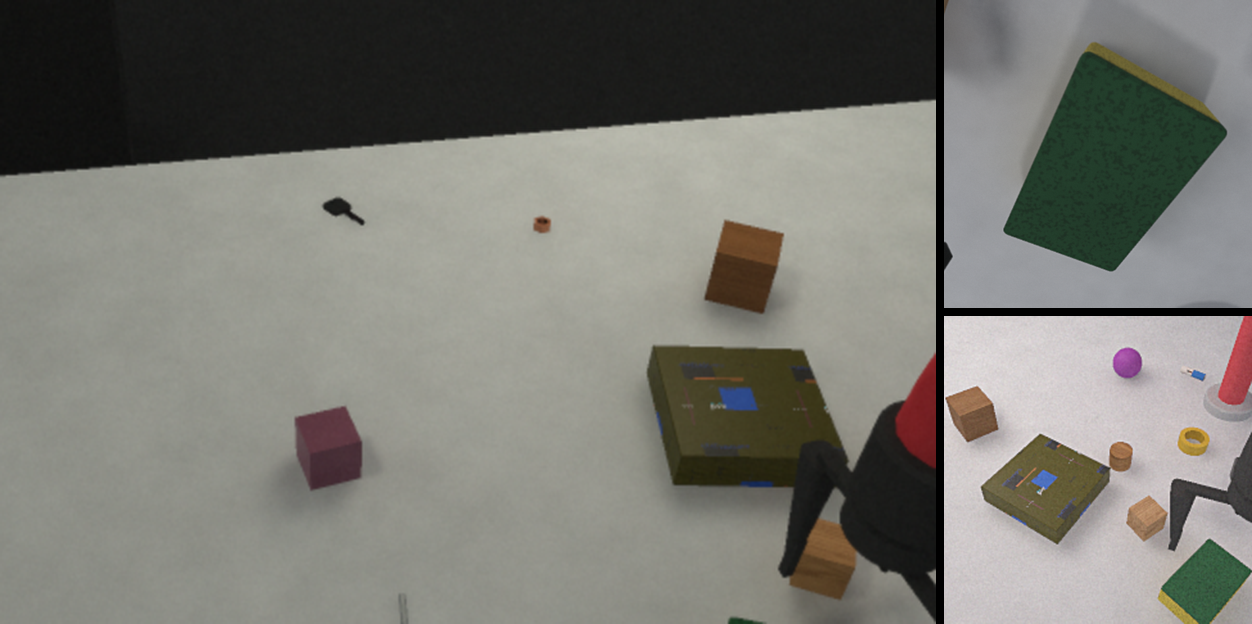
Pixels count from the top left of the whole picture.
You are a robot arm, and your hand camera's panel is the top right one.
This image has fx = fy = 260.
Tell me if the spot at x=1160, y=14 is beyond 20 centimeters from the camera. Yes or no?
no
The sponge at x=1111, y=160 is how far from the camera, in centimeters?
roughly 10.6 centimeters
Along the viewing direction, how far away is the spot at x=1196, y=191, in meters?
roughly 0.150 meters
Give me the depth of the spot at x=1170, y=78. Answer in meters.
roughly 0.120 meters
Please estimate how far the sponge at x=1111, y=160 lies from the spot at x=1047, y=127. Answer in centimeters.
roughly 4.7 centimeters
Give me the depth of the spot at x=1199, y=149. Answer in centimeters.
roughly 10.0 centimeters
